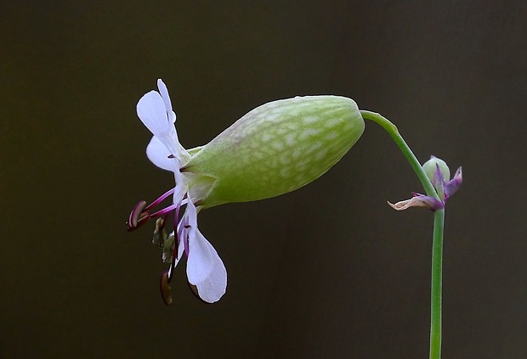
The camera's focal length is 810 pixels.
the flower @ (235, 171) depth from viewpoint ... 6.8 cm.
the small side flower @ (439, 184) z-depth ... 7.5 cm.
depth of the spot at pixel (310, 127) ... 7.0 cm.
